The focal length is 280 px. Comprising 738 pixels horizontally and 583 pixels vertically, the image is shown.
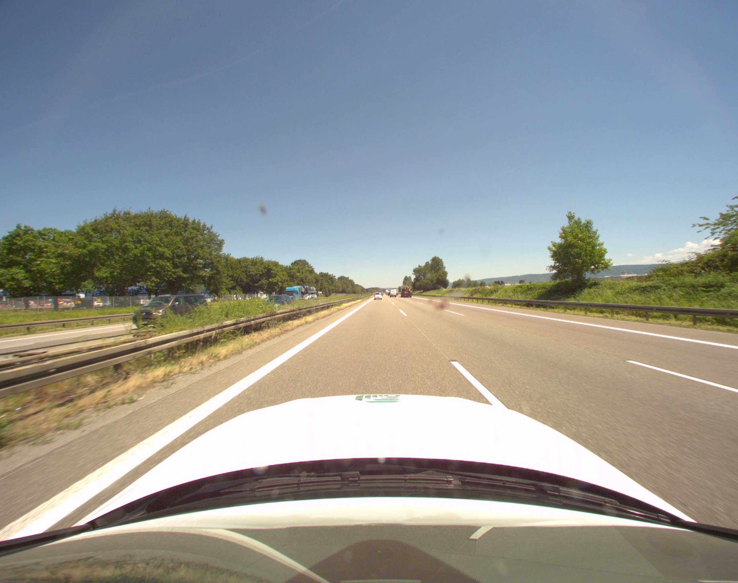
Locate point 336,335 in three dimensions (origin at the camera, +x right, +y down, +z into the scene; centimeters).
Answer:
(-134, 161, 996)

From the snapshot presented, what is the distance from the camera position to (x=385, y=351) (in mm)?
7072

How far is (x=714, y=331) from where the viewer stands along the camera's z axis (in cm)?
972

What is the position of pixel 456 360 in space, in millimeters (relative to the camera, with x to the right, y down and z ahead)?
(1790, 1513, 6005)

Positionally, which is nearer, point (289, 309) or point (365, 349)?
point (365, 349)

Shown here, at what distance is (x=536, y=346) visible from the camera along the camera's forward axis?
7443 mm

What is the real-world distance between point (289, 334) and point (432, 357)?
6458mm

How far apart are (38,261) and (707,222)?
8569 cm

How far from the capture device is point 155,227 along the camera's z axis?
45.6 meters

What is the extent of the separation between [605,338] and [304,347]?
29.9 feet

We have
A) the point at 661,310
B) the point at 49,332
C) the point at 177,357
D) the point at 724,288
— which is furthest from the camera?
the point at 49,332

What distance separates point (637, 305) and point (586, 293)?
8.65 meters

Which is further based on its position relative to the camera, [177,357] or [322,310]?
[322,310]

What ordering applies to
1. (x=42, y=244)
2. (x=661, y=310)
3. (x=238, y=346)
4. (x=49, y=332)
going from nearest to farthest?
(x=238, y=346)
(x=661, y=310)
(x=49, y=332)
(x=42, y=244)

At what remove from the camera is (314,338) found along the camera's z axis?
31.5 feet

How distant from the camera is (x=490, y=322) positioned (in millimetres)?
13484

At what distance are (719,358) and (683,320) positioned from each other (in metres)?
10.0

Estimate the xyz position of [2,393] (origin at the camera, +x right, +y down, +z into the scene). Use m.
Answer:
(-4.11, 1.13, 3.05)

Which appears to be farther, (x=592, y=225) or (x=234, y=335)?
(x=592, y=225)

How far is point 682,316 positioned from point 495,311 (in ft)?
30.4

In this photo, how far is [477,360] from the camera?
6.00 meters

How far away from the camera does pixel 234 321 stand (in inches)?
343

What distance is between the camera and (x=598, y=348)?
23.6 ft
